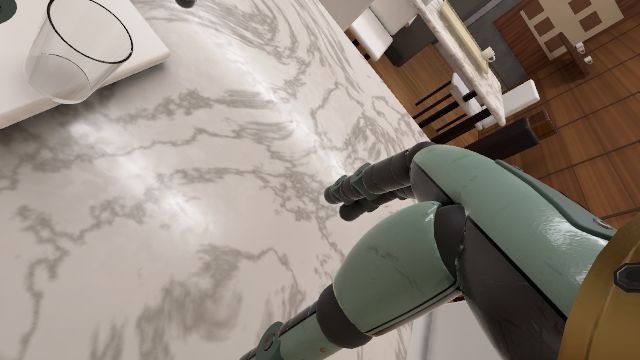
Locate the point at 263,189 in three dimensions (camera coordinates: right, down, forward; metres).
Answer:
(-0.090, 0.015, 0.505)

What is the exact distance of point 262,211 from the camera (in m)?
0.486

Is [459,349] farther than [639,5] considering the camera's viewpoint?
No

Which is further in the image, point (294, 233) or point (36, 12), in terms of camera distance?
point (294, 233)

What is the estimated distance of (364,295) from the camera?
0.080 meters

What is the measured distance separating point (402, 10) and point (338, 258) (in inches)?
77.56

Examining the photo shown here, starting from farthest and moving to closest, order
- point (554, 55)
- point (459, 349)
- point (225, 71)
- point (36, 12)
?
point (554, 55) → point (459, 349) → point (225, 71) → point (36, 12)

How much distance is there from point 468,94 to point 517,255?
9.786 feet

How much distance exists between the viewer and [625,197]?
2.178 metres

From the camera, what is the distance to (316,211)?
0.563 meters

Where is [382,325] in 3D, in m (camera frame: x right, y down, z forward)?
(0.016, 0.037, 0.082)

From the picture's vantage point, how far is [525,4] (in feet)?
13.508

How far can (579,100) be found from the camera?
3.333m

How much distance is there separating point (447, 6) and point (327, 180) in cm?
224.0

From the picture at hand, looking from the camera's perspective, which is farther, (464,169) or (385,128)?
(385,128)

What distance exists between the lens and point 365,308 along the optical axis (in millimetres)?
81

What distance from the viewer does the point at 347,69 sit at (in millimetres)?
870

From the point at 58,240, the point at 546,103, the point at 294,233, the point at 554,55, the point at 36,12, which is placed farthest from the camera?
the point at 554,55

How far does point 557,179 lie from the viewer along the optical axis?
2.730 m

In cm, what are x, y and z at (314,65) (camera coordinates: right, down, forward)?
(-1.3, -27.5, 76.4)

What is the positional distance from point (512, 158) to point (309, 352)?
3899mm

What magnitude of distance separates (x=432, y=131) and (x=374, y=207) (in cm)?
331.3

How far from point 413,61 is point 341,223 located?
12.126ft
